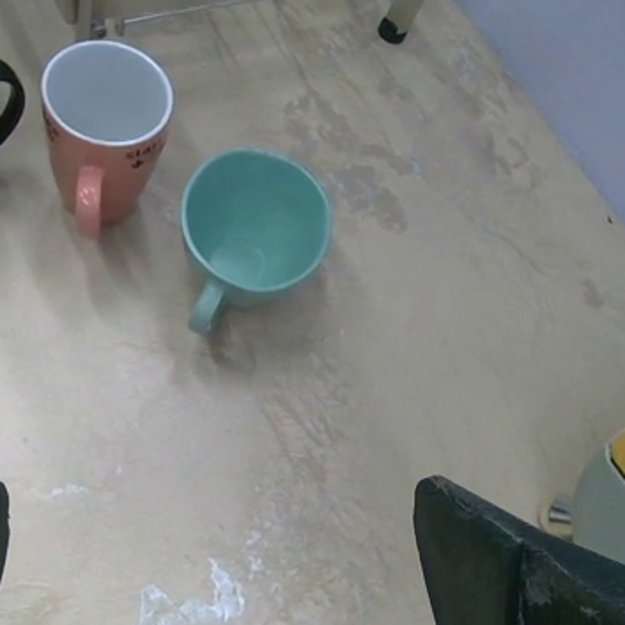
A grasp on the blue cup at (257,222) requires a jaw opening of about 8.2 cm.
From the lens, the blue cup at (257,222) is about 43.1 cm away.
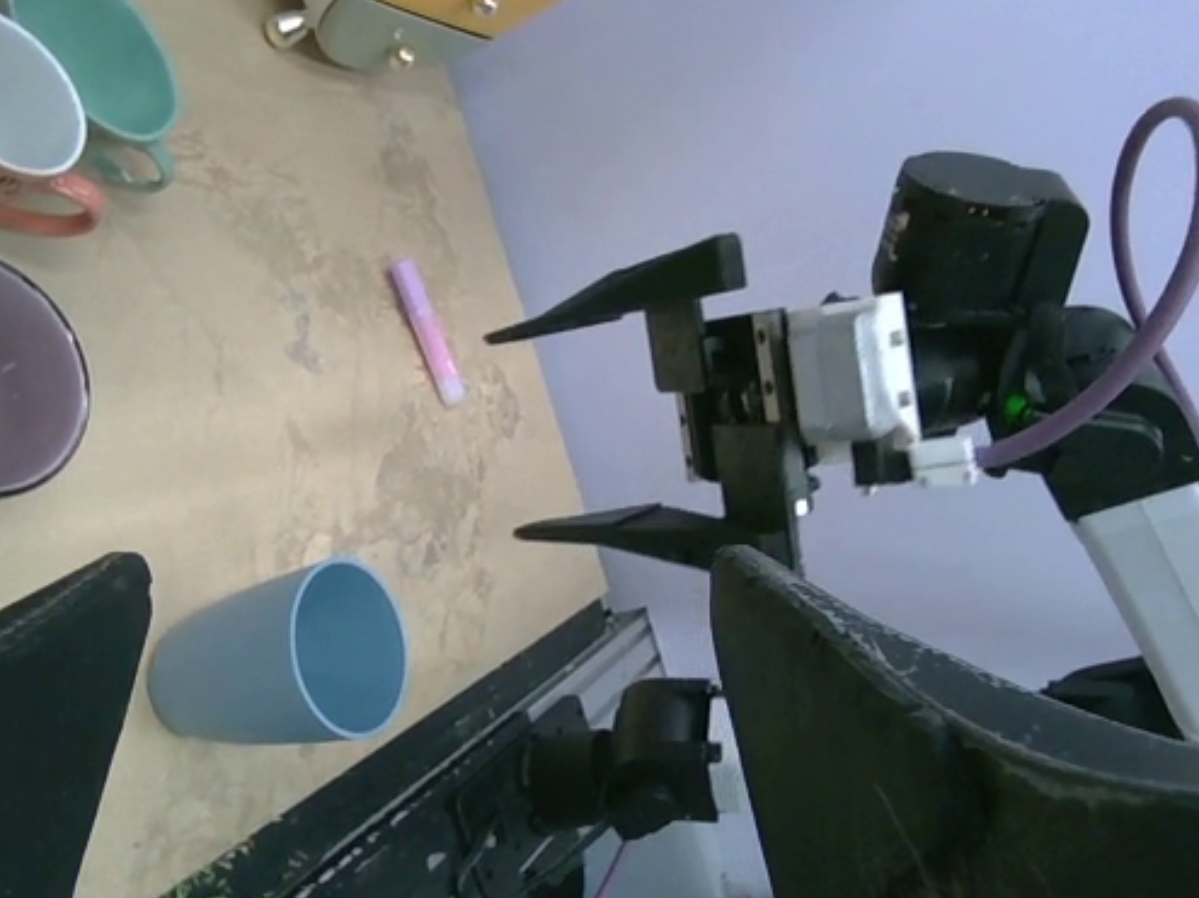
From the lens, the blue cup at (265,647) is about 38.9 cm away.
